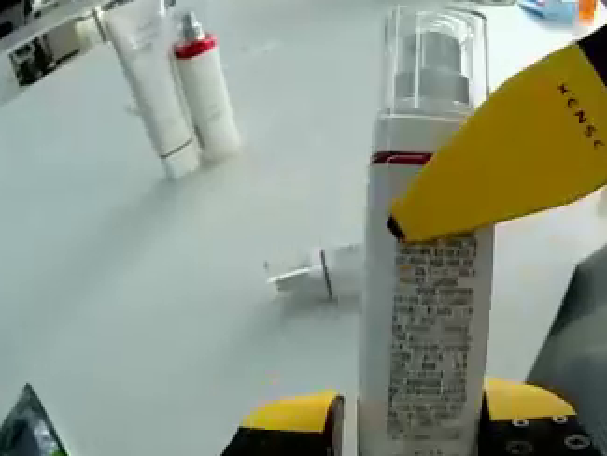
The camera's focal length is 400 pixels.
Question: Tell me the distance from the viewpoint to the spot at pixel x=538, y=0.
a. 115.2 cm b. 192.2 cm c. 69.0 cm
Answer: c

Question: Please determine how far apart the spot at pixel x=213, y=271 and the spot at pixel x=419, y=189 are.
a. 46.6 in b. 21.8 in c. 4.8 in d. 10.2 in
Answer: d

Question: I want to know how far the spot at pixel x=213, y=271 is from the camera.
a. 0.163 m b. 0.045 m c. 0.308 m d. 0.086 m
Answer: c

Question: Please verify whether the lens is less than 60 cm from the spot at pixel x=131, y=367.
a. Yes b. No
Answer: a

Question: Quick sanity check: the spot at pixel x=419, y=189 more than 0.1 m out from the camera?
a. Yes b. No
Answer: b

